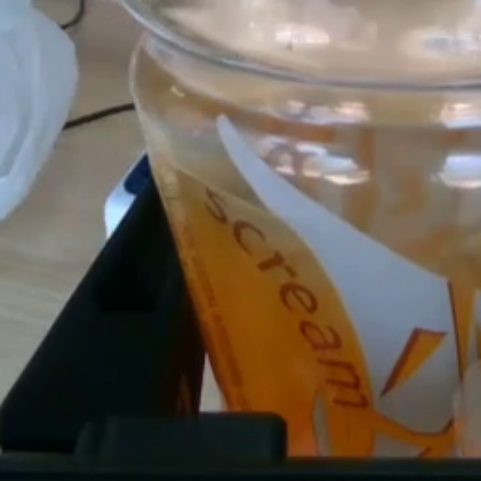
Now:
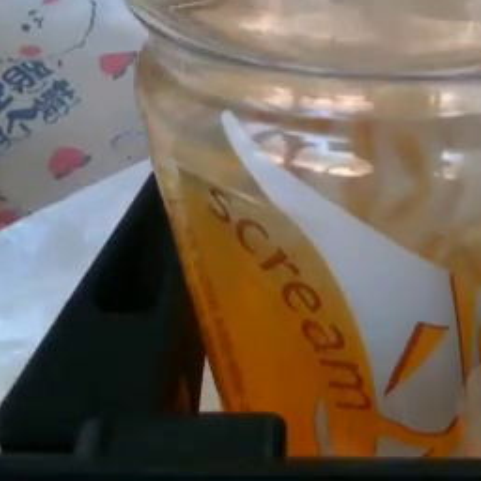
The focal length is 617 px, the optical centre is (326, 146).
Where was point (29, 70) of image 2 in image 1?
out of view
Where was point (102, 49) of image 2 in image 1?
out of view
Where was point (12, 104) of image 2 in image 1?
out of view
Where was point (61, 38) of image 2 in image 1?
out of view
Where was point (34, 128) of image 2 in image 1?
out of view
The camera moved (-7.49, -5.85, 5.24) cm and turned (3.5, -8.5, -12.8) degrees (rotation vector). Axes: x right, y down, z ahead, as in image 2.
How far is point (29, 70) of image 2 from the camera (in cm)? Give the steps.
In image 1: out of view, so can't triangulate
Depth ≈ 44.2 cm
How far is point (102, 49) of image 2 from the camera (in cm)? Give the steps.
In image 1: out of view, so can't triangulate
Depth ≈ 45.1 cm
